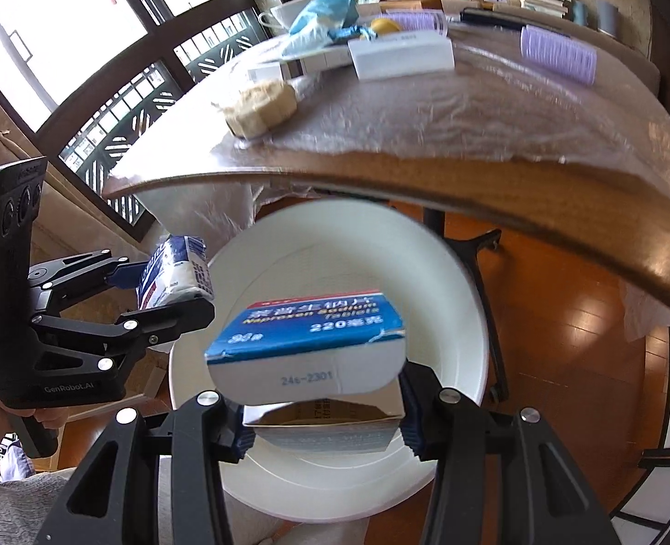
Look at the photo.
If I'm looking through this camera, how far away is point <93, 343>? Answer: 9 centimeters.
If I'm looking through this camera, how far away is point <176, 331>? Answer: 12 centimeters.
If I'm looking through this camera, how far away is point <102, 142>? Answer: 79 centimeters.
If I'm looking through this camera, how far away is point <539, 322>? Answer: 77 centimeters.
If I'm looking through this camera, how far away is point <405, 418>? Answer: 8 centimeters.
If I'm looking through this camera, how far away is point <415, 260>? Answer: 22 centimeters.
